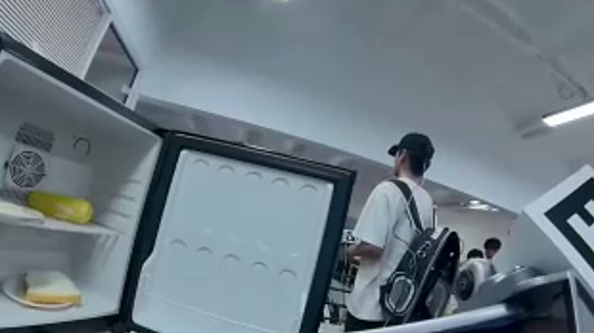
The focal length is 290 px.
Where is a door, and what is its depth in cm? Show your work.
Location: (232, 253)
Opposite edges: (139, 229), (330, 273)
Span in the image = √((330 − 139)² + (273 − 229)²) = 196 px
Physical span ≈ 40.5 cm
Distance = focal length × physical span ÷ span in the image = 290 × 40.5 ÷ 196 = 59.9 cm
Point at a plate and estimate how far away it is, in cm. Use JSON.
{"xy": [12, 211], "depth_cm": 38.2}
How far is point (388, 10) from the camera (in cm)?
275.1
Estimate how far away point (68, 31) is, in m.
1.570
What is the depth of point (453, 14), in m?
2.530
